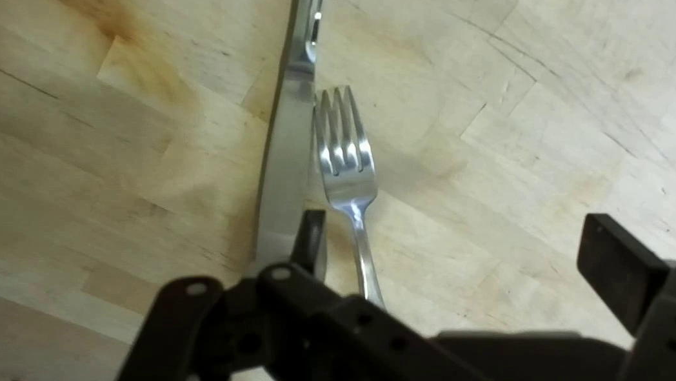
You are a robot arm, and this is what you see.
- Measure how far the point at (31, 156) and the silver fork @ (351, 183) are from each other. (in centimeters) Format: JSON
- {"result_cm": 15.7}
- Depth reading at the silver fork @ (351, 183)? (in centimeters) Format: JSON
- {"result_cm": 24.5}
- What's the z-distance of the knife @ (288, 155) from the camera? (in centimeters) Format: JSON
- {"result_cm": 24.2}
- Quick check: how far is the point at (77, 357) from the knife @ (288, 155)? (in centimeters) Format: JSON
- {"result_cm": 18.2}
- the point at (175, 238) further than 50 cm from cam
Format: JSON
- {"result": false}
- If you measured from the camera, how much farther would the point at (77, 357) be than the point at (122, 193)? (in centimeters) Format: JSON
- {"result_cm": 4.4}
- How far does the point at (460, 128) lie from the point of view of this shot? (in centimeters) Format: JSON
- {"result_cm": 24.6}
- Compute the depth of the point at (2, 296) in camera coordinates. (in centimeters) Format: JSON
- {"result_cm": 27.1}
